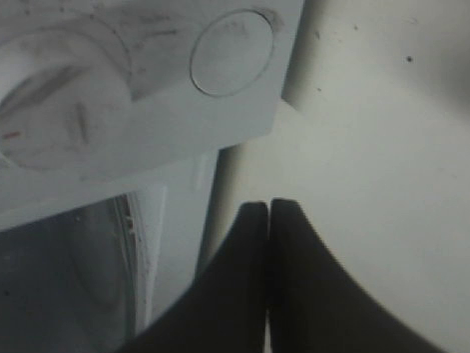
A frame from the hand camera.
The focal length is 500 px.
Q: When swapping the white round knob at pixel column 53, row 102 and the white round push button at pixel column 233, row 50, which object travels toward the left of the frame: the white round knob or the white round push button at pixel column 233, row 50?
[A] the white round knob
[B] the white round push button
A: B
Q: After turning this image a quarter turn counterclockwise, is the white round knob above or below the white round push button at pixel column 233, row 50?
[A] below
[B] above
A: A
